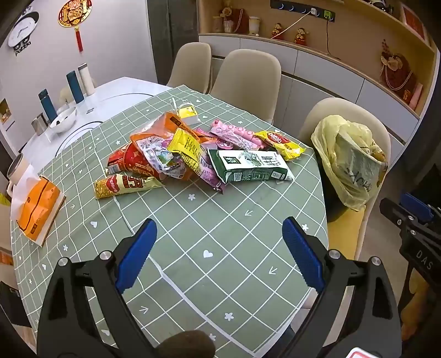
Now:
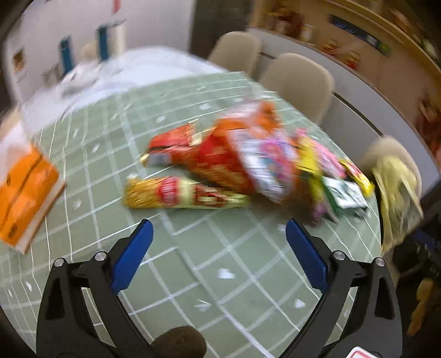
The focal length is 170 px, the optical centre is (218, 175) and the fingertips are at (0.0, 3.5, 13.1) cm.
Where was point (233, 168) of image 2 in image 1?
[145, 162]
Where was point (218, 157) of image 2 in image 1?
[137, 158]
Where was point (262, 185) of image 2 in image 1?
[158, 168]
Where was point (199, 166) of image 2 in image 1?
[130, 166]
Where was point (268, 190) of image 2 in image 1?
[162, 170]
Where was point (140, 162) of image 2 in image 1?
[106, 173]
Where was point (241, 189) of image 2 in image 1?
[153, 174]
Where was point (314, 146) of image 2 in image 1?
[223, 130]
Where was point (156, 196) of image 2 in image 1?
[106, 187]
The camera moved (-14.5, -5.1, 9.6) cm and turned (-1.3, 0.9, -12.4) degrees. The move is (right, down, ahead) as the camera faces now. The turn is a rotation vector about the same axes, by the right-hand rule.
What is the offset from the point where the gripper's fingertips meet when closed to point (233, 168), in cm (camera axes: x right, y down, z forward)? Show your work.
Match in image 1: (145, 162)
Lens distortion: too large to triangulate
Depth by eye ≈ 18.6 cm
Right of the camera = (x - centre x) * depth / focal length = (233 - 218) * 18.6 / 170 = 1.6 cm
Down from the camera = (y - centre y) * depth / focal length = (168 - 175) * 18.6 / 170 = -0.8 cm
Offset = (right, down, depth) - fingertips = (1.6, -0.8, 18.6) - (0.0, 3.5, 13.1) = (1.6, -4.3, 5.5) cm
If I closed now, would that point be between the fingertips? no
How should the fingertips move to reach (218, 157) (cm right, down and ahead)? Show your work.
Match in image 1: (137, 158)
Lens distortion: too large to triangulate
Depth by eye ≈ 18.6 cm
Right of the camera = (x - centre x) * depth / focal length = (218 - 218) * 18.6 / 170 = 0.0 cm
Down from the camera = (y - centre y) * depth / focal length = (157 - 175) * 18.6 / 170 = -2.0 cm
Offset = (right, down, depth) - fingertips = (0.0, -2.0, 18.6) - (0.0, 3.5, 13.1) = (0.0, -5.5, 5.5) cm
If I closed now, would that point be between the fingertips? no
